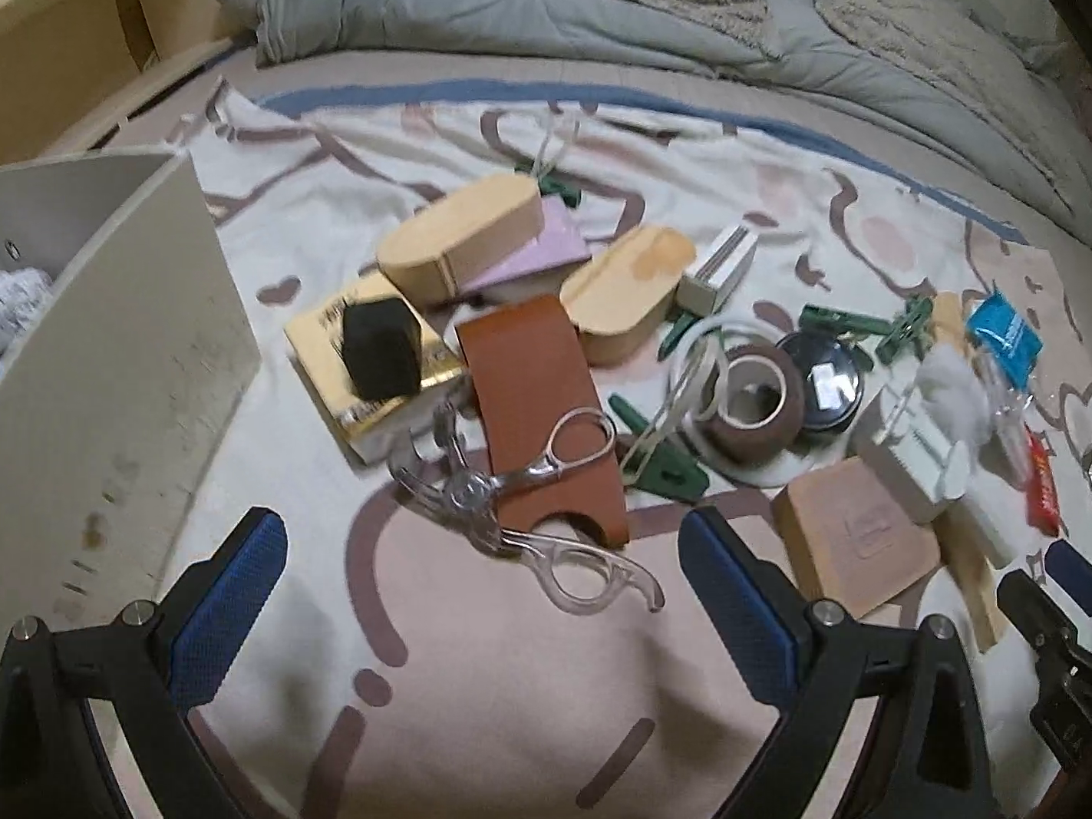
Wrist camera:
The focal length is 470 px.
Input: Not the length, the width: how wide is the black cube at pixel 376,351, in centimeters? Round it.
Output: 3 cm
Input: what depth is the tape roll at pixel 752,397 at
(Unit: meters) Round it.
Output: 0.15 m
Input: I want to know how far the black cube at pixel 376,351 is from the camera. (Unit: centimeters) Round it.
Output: 16 cm
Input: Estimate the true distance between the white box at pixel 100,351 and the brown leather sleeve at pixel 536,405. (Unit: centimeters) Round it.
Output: 15 cm
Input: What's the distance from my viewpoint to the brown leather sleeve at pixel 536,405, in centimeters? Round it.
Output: 17 cm
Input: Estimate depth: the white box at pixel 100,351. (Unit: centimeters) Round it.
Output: 11 cm
